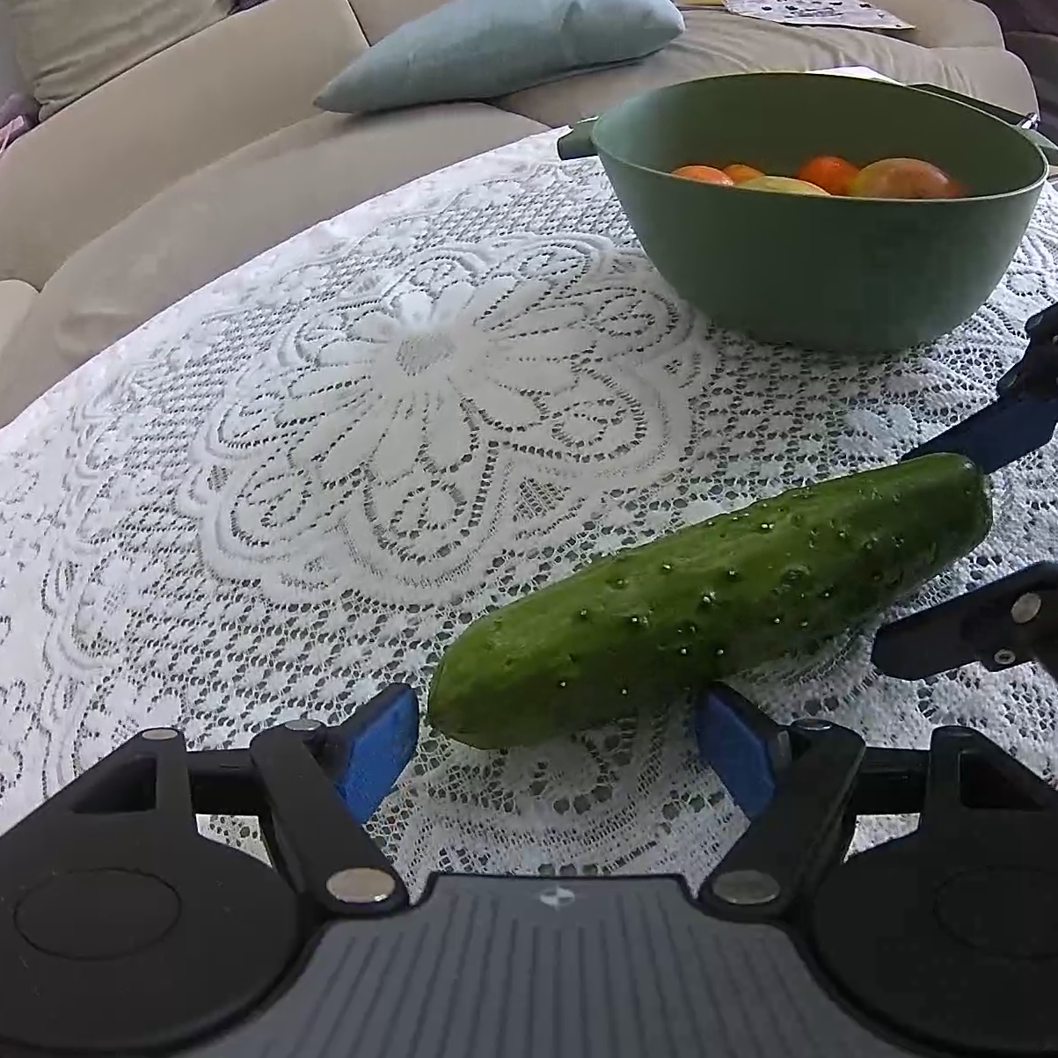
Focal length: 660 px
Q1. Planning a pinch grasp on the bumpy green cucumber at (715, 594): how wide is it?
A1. 0.038 m

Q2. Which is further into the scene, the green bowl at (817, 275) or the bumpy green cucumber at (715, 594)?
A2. The green bowl

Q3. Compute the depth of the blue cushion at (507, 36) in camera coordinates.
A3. 0.595 m

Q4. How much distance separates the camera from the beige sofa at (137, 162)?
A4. 0.837 m

